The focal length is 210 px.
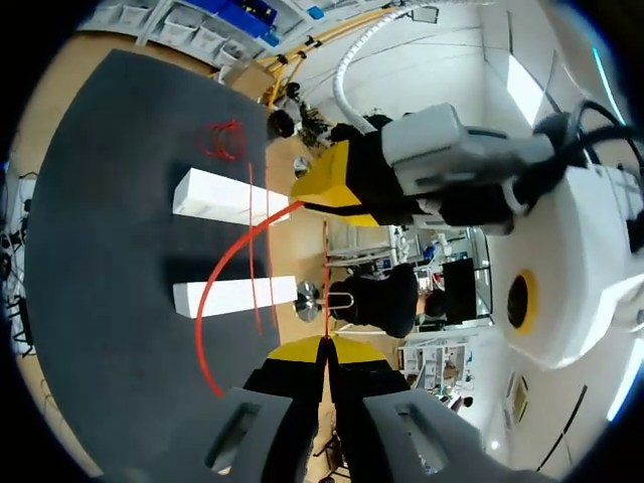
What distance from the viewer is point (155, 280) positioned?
32.7 centimetres

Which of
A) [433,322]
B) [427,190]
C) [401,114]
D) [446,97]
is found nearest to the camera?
[427,190]

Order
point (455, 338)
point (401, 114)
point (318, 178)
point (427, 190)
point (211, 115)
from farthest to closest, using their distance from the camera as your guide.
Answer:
point (455, 338), point (401, 114), point (211, 115), point (318, 178), point (427, 190)

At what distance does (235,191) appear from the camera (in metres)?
0.419

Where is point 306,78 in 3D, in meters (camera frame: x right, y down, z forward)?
(-0.256, -2.040, 1.992)

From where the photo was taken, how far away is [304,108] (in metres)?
2.296

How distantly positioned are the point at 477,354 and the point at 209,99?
5.363 meters

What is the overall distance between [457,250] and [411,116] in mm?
6135

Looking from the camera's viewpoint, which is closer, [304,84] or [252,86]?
[252,86]

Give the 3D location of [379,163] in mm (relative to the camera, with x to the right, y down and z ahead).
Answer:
(21, -34, 80)

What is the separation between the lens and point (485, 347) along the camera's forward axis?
10.582 ft

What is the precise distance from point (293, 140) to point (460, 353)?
4827 millimetres

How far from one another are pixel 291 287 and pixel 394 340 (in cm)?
405.0

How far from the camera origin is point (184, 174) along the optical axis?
41.3 centimetres

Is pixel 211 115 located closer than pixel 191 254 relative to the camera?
No

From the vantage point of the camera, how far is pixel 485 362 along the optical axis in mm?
3119

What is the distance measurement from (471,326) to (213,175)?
5.905 meters

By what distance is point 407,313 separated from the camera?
132.7cm

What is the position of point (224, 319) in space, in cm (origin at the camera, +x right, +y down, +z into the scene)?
(-24.9, 17.8, 45.1)

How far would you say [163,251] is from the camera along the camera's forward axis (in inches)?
13.93

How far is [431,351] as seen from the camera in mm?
3695

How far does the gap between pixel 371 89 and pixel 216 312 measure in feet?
10.066

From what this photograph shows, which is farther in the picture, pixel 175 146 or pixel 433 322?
pixel 433 322
